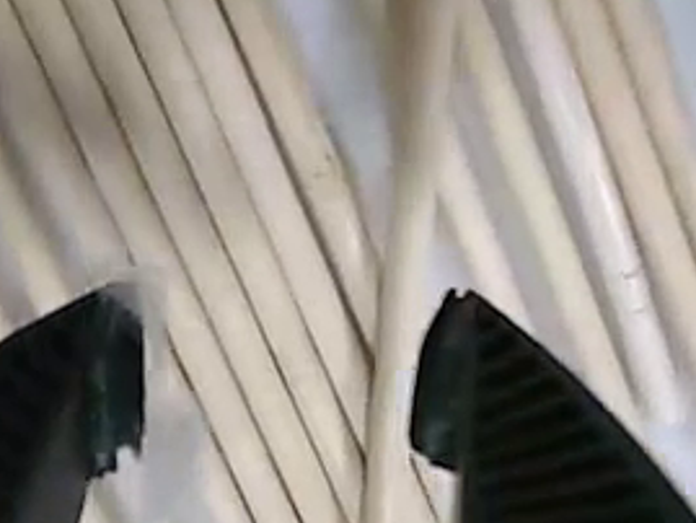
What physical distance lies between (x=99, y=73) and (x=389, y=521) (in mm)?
76

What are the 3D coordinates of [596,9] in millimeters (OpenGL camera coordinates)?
(31, 32, -150)

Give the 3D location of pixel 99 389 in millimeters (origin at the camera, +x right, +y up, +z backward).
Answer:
(-26, -14, -122)

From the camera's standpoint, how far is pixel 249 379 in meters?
0.16

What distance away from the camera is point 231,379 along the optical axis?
0.527 feet

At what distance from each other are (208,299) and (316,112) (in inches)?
1.14

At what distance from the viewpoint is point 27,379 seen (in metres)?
0.12

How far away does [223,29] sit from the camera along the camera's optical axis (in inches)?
5.57

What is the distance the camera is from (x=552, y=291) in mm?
166

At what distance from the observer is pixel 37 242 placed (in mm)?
147

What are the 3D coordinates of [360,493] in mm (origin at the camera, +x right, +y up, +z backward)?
(1, -33, -173)

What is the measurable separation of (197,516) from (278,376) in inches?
0.96

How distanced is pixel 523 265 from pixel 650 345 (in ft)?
0.07

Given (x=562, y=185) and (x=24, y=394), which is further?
(x=562, y=185)

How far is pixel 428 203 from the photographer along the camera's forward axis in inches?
6.09

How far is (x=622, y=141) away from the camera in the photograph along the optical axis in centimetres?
15.7

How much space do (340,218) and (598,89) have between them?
0.04 metres

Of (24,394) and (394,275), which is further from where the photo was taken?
(394,275)

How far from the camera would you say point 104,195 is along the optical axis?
147 millimetres

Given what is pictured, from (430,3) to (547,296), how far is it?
0.151 feet
